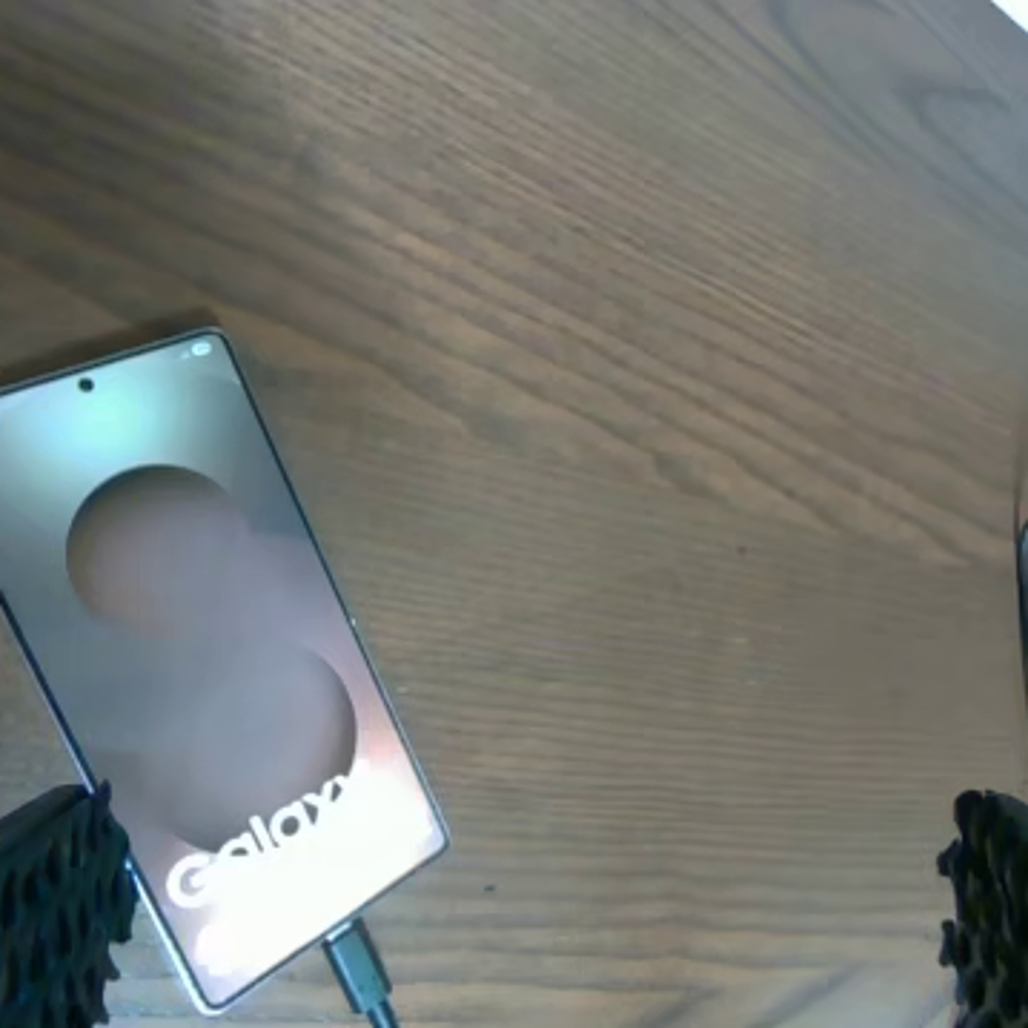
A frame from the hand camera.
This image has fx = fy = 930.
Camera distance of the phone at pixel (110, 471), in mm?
Approx. 234 millimetres.
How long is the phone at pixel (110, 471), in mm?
Approx. 160 millimetres.
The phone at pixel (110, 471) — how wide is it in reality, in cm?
Approx. 7.6 centimetres.
